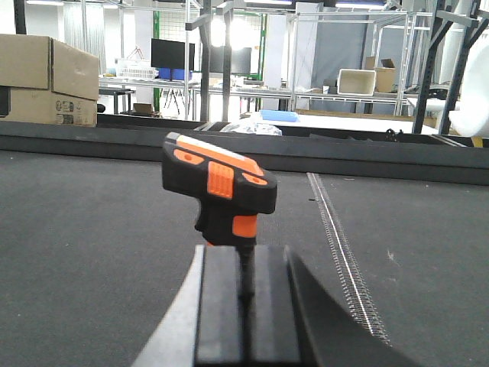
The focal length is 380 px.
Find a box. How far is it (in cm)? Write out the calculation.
Position in the image: (48, 76)
Opposite edges: (46, 122), (50, 38)
Size in pixels = √((50 - 46)² + (122 - 38)²) = 84 px
True size ≈ 21.3 cm
Depth = focal length × true size / size in pixels = 380 × 21.3 / 84 = 96.4 cm
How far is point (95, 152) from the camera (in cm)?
97.3
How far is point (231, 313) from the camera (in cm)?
8.8
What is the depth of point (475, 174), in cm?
91.6
